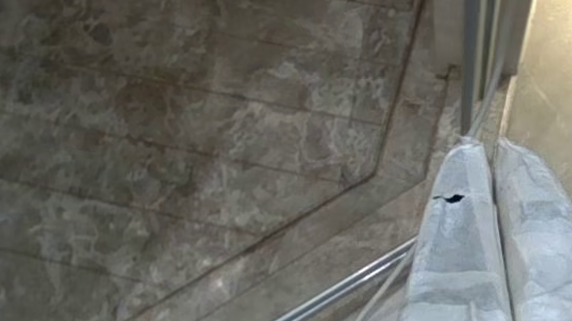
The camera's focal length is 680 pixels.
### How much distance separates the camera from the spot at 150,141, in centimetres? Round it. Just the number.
84

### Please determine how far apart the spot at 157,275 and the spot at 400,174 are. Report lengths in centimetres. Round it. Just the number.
29

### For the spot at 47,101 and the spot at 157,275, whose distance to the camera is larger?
spot at 47,101

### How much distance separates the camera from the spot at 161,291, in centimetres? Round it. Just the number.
76

